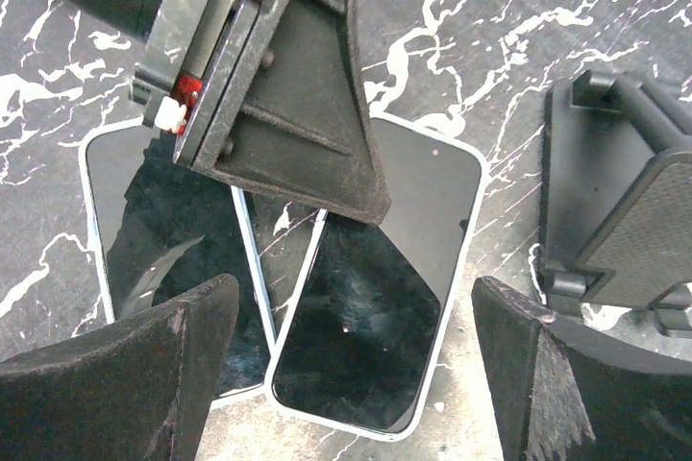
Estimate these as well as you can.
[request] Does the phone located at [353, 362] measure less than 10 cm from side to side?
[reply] Yes
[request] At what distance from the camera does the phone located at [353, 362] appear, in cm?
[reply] Around 20.4 cm
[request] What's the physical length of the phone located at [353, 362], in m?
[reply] Around 0.162 m
